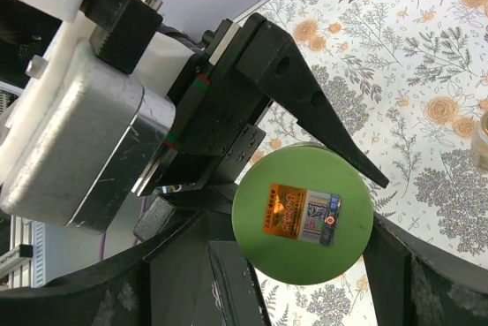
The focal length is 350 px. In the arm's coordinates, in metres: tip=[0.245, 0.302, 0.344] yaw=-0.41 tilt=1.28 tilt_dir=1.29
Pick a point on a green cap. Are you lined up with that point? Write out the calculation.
Green cap: at (302, 214)
Spot straight below the gripper: (281, 220)
Gap right in the image ≈ 0.020 m
Gap up in the image ≈ -0.006 m
Image right, in the arm's axes = (cos(yaw), sin(yaw)) = (cos(-0.41), sin(-0.41)) = (0.917, -0.399)
Image up, in the arm's axes = (-sin(yaw), cos(yaw)) = (0.399, 0.917)
Move = gap right × image right + gap up × image up = 0.020 × (0.917, -0.399) + (-0.006) × (0.399, 0.917) = (0.016, -0.013) m
New position = tip + move = (0.245, 0.302) + (0.016, -0.013) = (0.261, 0.289) m
Distance to move = √(0.016² + (-0.013)²) = 0.021 m
Lined up (within 0.02 m)? 0.021 ≥ 0.02, so no
